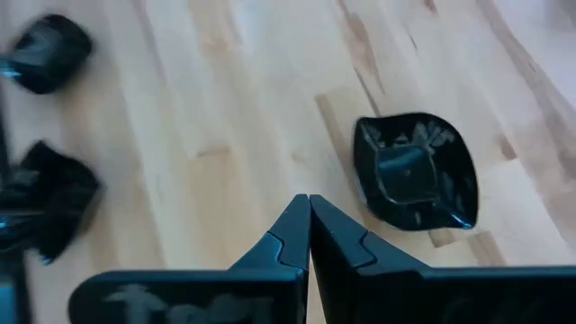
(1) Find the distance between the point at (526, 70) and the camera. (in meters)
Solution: 0.240 meters
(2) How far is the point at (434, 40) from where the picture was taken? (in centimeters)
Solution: 25.7 centimeters
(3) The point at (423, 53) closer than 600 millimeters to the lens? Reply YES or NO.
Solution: YES
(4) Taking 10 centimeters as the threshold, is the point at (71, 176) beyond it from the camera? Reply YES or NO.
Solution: YES
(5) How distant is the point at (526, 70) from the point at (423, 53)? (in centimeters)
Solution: 8.2 centimeters
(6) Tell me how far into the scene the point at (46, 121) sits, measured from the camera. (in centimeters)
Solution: 31.0 centimeters
